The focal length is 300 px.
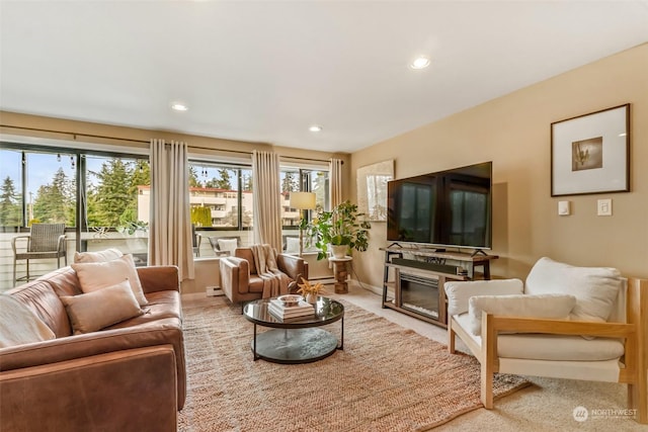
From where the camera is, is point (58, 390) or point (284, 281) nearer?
point (58, 390)

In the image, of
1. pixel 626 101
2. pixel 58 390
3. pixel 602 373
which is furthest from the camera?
pixel 626 101

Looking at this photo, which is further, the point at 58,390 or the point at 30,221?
the point at 30,221

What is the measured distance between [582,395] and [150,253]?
179 inches

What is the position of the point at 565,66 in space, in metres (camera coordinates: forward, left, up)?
(2.45, -1.97, 1.22)

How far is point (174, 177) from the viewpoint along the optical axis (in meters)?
4.15

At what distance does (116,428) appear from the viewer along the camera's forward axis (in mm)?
1111

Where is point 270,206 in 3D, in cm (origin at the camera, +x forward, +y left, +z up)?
(476, 84, 14)

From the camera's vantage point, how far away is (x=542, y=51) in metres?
2.23

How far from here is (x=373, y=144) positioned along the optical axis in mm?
4914

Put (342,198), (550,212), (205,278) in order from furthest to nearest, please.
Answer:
(342,198), (205,278), (550,212)

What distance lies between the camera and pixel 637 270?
7.06 feet

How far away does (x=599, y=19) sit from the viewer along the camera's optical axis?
1.88 m

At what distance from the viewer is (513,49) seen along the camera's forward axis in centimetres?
219

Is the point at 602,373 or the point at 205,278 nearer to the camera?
the point at 602,373

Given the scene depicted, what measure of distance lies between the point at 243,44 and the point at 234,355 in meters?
2.42

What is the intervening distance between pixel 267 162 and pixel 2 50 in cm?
298

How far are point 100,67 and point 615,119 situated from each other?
4034mm

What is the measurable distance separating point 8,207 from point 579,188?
19.5ft

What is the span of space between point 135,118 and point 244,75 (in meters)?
1.93

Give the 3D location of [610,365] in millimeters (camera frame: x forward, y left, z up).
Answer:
(1730, -1650, -865)

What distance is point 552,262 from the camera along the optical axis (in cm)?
231

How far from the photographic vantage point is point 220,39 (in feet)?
6.84
